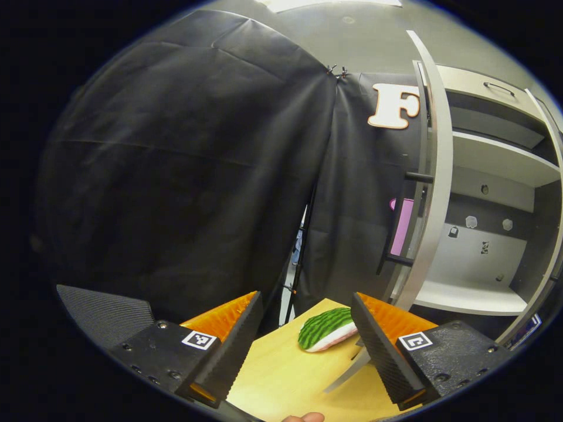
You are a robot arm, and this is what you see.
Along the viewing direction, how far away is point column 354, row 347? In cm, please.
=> Point column 354, row 347 sits about 41.3 centimeters away.
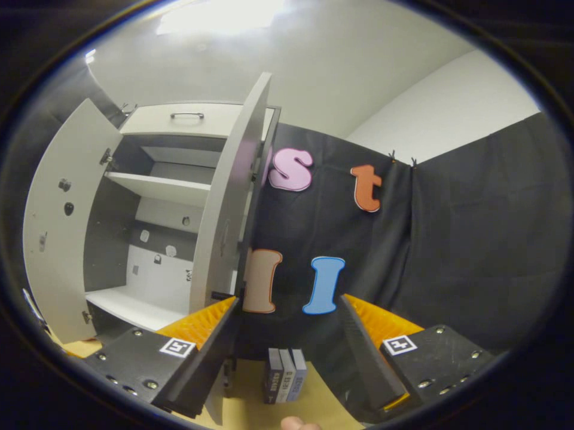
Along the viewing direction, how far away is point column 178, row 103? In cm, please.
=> Point column 178, row 103 sits about 46.3 centimeters away.
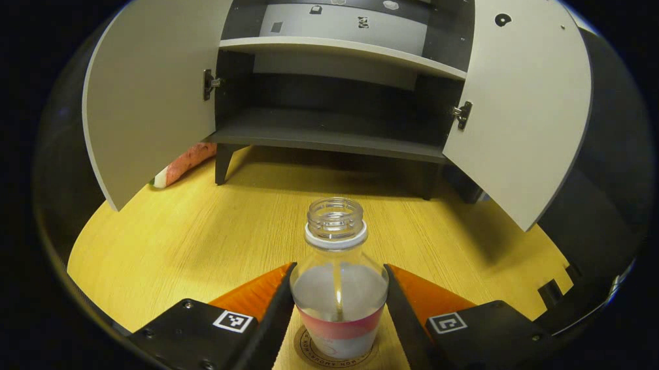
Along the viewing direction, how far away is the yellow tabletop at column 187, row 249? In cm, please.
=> The yellow tabletop at column 187, row 249 sits about 24.2 centimeters away.
